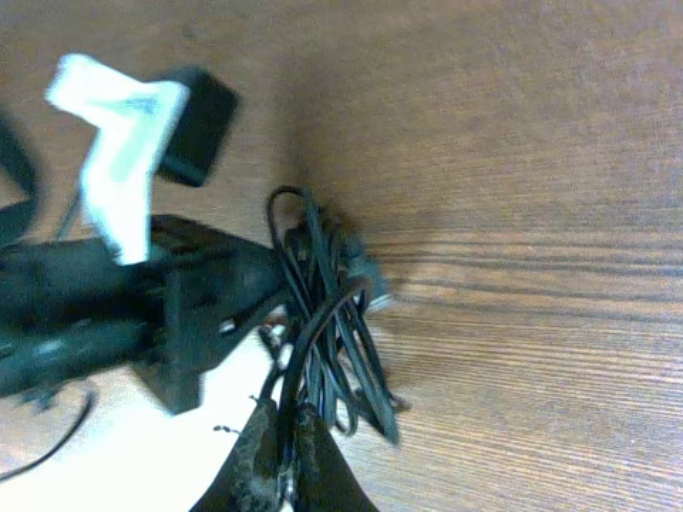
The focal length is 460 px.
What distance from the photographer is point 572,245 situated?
0.692 feet

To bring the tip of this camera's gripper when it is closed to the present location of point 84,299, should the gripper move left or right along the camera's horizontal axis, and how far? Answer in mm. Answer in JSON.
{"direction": "left", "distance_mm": 82}

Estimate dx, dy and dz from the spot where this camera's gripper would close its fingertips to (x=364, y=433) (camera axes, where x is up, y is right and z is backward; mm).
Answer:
(-68, 23, -176)

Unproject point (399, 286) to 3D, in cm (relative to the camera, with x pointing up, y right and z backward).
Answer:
(-1.6, 3.0, -25.0)

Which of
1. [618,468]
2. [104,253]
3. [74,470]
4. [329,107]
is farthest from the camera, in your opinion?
[74,470]

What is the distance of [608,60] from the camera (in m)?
0.20

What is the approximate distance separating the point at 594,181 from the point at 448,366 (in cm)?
10.8

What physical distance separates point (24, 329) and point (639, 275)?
235 millimetres

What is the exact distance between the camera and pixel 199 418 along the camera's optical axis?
1.090 feet

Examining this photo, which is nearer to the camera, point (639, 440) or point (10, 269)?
point (10, 269)

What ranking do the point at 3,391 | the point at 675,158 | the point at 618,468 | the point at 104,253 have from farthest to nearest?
1. the point at 618,468
2. the point at 675,158
3. the point at 104,253
4. the point at 3,391

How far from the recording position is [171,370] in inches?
6.69

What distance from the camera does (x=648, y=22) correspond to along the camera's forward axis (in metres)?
0.19

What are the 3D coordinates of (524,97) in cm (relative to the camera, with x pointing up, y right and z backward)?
(7.0, 8.0, -21.1)

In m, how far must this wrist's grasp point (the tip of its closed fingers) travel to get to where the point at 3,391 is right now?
0.11

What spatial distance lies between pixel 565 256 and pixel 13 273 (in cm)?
22.0

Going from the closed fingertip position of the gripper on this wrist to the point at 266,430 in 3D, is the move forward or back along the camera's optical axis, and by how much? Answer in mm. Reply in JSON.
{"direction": "back", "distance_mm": 18}

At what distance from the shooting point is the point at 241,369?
12.09 inches

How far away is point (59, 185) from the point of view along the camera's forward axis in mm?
376

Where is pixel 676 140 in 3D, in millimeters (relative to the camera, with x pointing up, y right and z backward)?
(45, 128, -191)

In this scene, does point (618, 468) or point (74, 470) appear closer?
point (618, 468)

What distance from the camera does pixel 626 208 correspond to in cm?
20.1

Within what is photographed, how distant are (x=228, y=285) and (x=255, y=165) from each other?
123 millimetres

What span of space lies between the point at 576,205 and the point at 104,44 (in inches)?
13.10

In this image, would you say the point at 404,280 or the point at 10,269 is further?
the point at 404,280

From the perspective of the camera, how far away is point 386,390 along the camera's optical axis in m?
0.26
